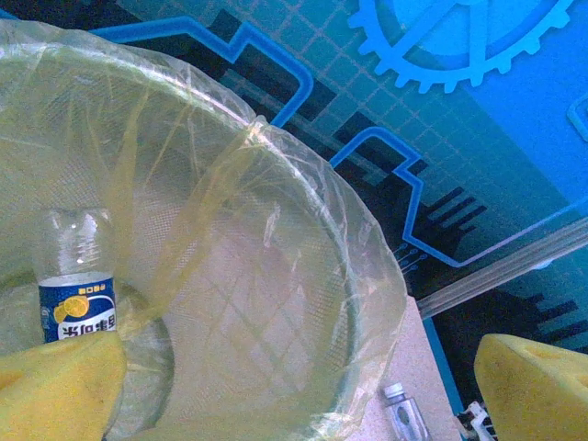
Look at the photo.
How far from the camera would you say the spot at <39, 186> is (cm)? Approximately 26.7 cm.
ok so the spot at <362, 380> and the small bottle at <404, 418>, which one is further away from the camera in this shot The small bottle at <404, 418>.
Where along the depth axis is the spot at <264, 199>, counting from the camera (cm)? Approximately 31.4 cm.
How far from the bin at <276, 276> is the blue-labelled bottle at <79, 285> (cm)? Approximately 16.0 cm.
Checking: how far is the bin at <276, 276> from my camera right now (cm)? Approximately 30.8 cm.
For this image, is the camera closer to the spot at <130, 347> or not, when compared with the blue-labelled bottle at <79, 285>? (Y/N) N.
